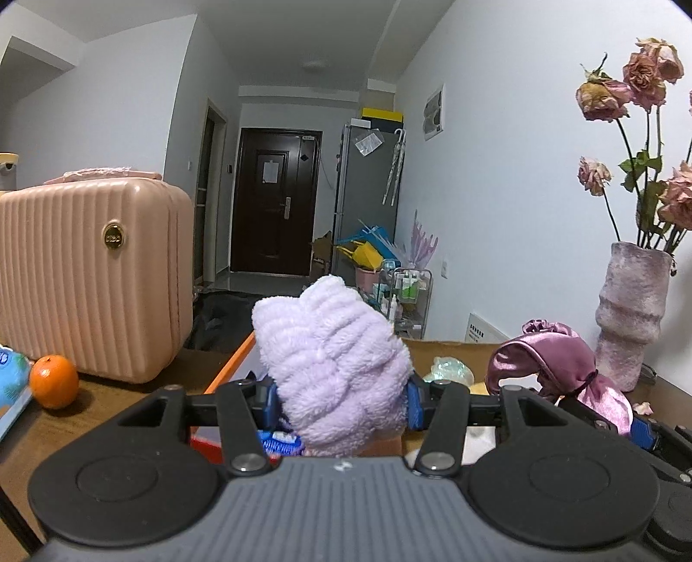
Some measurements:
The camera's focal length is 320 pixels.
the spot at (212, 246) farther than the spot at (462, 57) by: 7 feet
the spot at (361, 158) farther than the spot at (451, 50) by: 4 feet
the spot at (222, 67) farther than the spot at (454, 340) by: 4 feet
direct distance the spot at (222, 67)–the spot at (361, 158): 7 feet
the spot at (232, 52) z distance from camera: 9 feet
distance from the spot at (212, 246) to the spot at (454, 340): 10 feet
